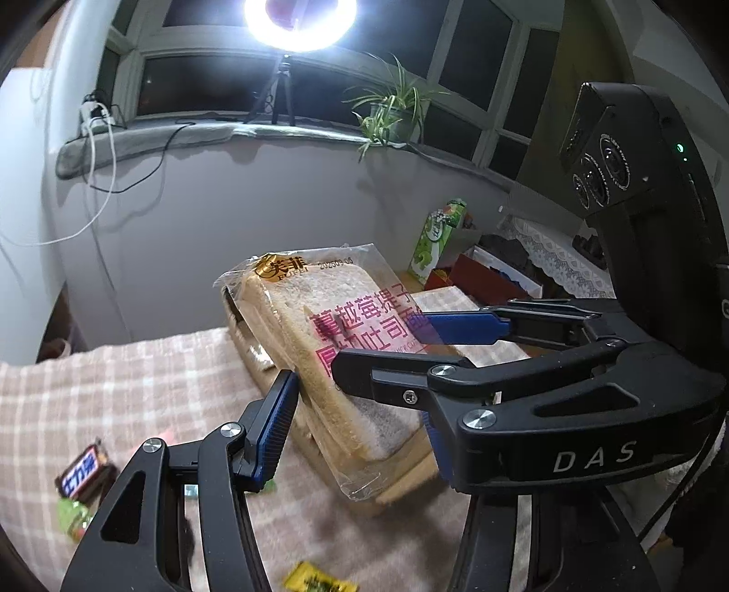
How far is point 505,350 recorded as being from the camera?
38.5 centimetres

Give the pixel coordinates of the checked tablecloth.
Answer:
(113, 391)

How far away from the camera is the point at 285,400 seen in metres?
0.09

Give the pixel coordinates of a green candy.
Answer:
[74,518]

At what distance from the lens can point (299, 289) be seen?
120 mm

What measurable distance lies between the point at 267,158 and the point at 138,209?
30.9 cm

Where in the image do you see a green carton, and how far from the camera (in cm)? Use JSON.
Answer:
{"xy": [437, 236], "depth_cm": 88.1}

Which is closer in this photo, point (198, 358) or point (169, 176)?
point (198, 358)

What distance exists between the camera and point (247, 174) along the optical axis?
53.4 cm

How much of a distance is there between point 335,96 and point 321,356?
1.46m

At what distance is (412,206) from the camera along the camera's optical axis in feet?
2.74

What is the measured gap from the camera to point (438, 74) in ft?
4.01

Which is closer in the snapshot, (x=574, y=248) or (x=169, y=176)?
(x=169, y=176)

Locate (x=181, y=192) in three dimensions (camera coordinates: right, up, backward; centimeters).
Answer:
(-38.0, 23.5, -47.5)

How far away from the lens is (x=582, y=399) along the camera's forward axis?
0.144 ft

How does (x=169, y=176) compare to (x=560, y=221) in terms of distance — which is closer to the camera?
(x=169, y=176)

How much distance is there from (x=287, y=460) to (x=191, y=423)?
0.297 feet

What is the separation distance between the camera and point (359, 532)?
0.16 m

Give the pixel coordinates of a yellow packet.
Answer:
(320, 581)

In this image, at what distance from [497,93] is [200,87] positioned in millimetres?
1921

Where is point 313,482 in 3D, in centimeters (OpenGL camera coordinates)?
(-3.7, -14.3, -18.9)
